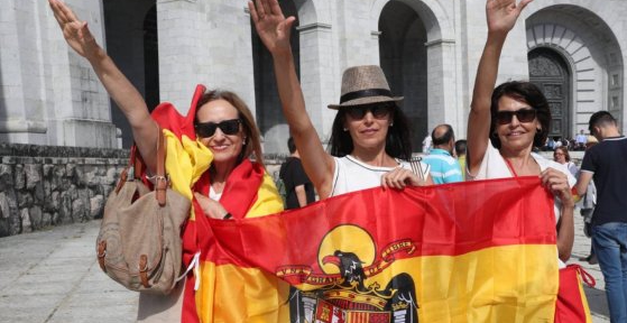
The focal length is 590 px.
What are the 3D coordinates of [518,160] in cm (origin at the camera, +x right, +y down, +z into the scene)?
(105, 0, 304)

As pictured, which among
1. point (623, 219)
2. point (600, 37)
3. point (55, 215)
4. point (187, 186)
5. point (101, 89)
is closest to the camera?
point (187, 186)

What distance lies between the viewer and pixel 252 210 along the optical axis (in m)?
2.83

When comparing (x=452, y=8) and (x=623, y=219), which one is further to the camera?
(x=452, y=8)

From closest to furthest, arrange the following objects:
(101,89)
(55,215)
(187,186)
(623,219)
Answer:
(187,186) < (623,219) < (55,215) < (101,89)

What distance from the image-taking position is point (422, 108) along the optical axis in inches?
1156

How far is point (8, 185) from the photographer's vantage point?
9.53 meters

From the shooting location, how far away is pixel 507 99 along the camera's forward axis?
301 cm

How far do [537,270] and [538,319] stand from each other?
0.22 m

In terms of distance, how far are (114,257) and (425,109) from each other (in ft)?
90.7

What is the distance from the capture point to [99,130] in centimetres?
1338

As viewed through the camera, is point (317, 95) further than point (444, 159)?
Yes

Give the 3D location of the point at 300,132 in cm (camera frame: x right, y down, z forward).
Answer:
(-6, -13, 266)

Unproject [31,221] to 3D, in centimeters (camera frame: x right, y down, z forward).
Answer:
(-484, 103, 1024)

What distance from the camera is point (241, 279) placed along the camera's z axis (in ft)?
9.19

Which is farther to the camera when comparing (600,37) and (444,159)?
(600,37)

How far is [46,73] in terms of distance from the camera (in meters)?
12.4

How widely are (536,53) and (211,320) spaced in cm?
3053

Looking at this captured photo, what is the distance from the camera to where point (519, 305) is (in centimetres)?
278

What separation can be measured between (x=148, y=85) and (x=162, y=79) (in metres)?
7.88

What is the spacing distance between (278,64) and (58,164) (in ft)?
31.8

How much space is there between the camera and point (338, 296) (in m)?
2.66

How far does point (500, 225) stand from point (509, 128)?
49cm
